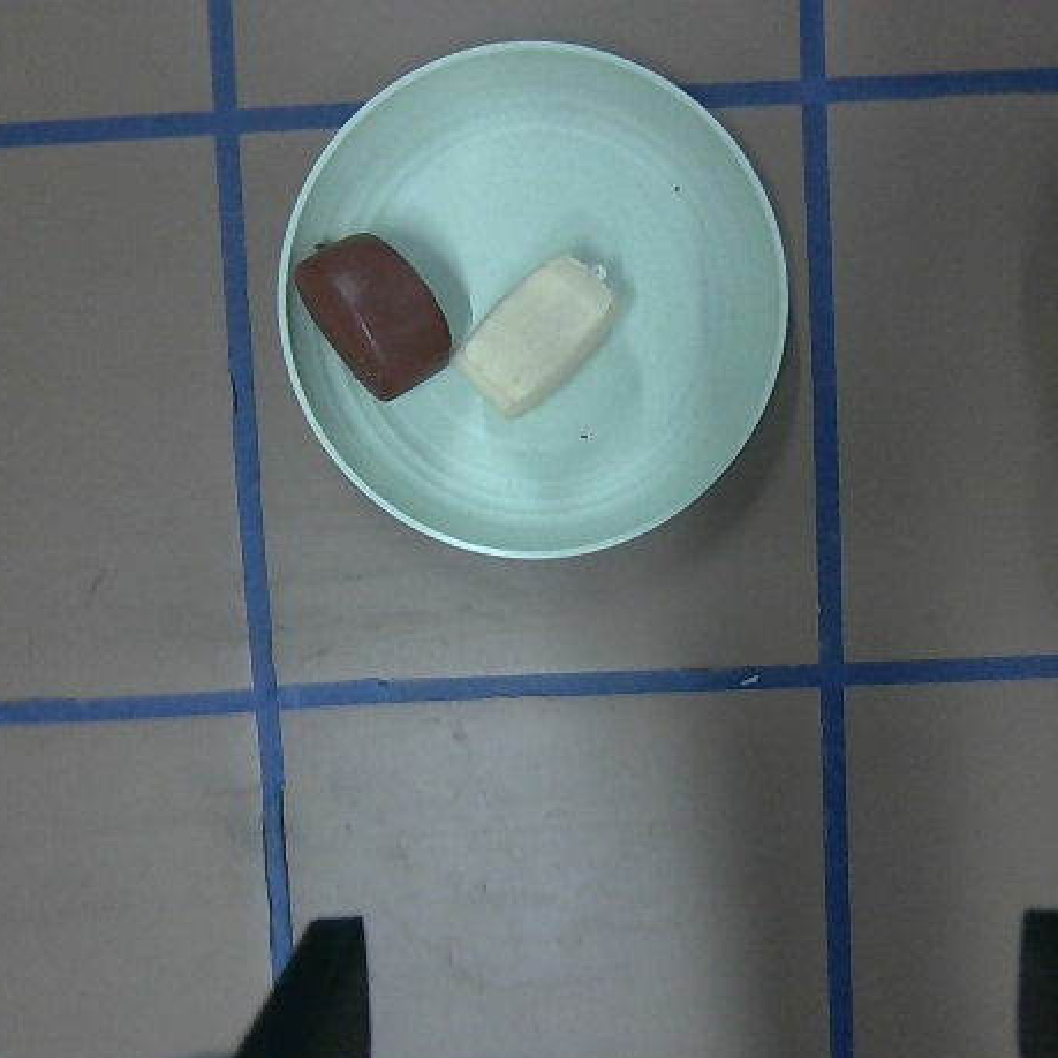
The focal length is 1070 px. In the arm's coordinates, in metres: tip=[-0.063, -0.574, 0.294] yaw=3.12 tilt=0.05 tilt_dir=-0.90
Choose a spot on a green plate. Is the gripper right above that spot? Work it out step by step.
Green plate: at (512, 155)
Where the gripper would land: (656, 647)
Gap right in the picture ≈ -0.056 m
Gap up in the picture ≈ 0.203 m
Picture right, in the arm's axes = (cos(yaw), sin(yaw)) = (cos(3.12), sin(3.12)) = (-1.000, 0.022)
Picture up, in the arm's axes = (-sin(yaw), cos(yaw)) = (-0.022, -1.000)
Move = gap right * picture right + gap up * picture up = -0.056 * (-1.000, 0.022) + 0.203 * (-0.022, -1.000) = (0.052, -0.204) m
New position = tip + move = (-0.063, -0.574) + (0.052, -0.204) = (-0.011, -0.778) m
Distance to move = sqrt(0.052^2 + (-0.204)^2) = 0.211 m
Lined up (within 0.02 m)? 0.211 >= 0.02, so no
